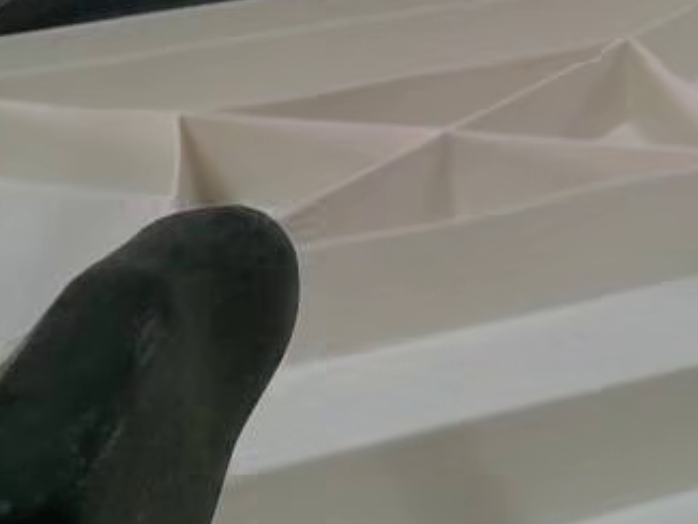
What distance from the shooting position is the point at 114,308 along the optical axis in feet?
0.244

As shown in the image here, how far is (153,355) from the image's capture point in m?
0.072

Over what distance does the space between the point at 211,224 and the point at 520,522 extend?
112 millimetres

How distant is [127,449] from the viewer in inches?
2.66

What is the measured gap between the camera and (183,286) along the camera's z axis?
0.262 ft

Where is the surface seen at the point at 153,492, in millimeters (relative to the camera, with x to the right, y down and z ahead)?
(-15, 18, 72)

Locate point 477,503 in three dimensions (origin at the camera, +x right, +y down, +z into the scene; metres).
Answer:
(0.026, 0.048, 0.177)

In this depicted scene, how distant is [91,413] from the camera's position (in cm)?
6.6

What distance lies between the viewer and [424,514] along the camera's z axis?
0.176m

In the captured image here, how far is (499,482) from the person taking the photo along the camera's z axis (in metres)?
0.177

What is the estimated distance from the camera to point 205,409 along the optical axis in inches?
3.33

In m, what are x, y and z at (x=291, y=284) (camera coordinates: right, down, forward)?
(-0.006, 0.002, 0.104)

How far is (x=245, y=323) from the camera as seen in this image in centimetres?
9.3
